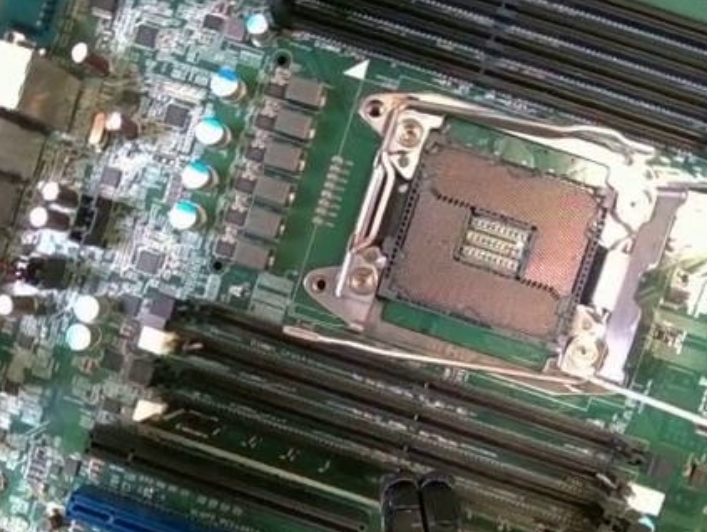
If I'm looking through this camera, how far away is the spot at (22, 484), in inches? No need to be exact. It's roughly 8 inches from the lens.
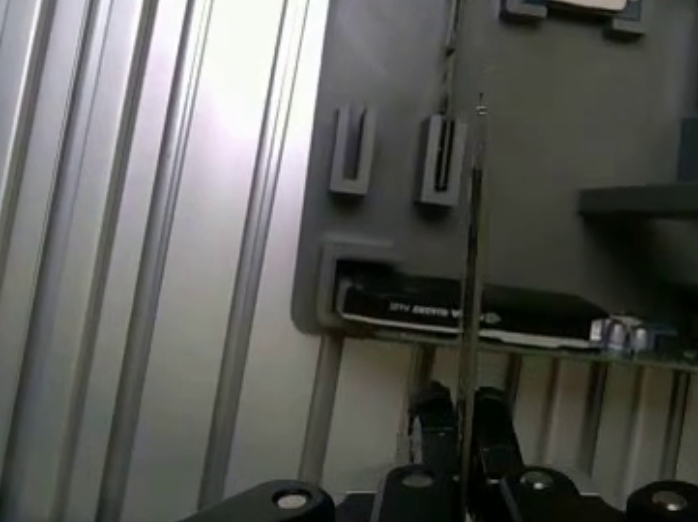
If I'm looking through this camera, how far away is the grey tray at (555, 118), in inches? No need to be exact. It's roughly 12 inches from the lens.
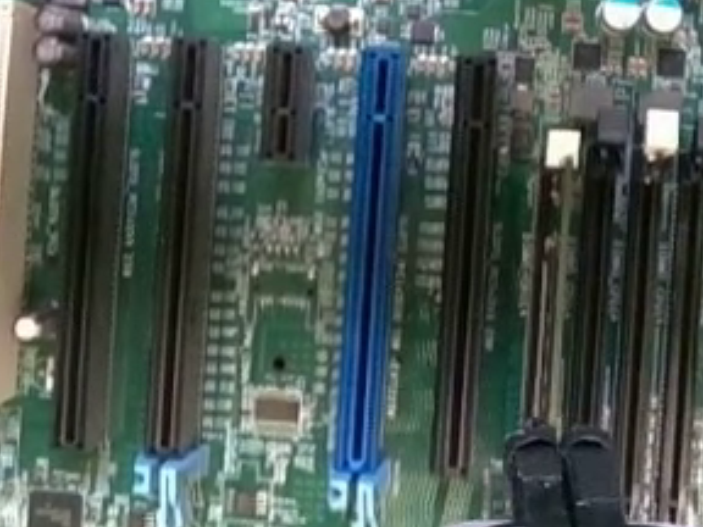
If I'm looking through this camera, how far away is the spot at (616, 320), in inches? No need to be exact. It's roughly 8 inches from the lens.
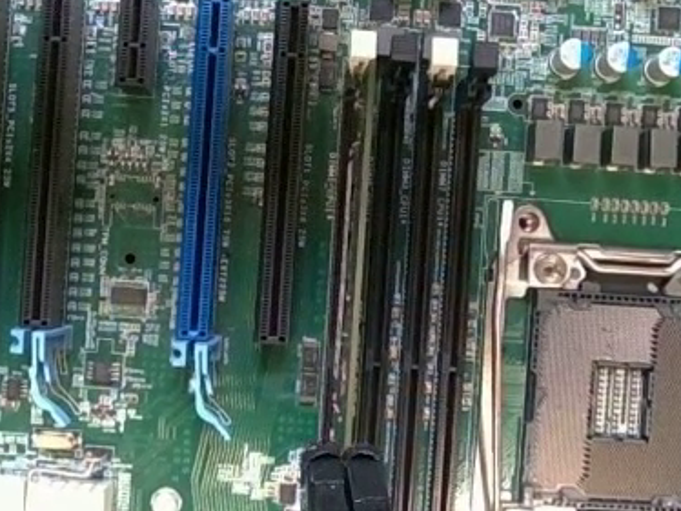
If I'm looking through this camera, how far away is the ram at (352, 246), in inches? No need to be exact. It's roughly 8 inches from the lens.
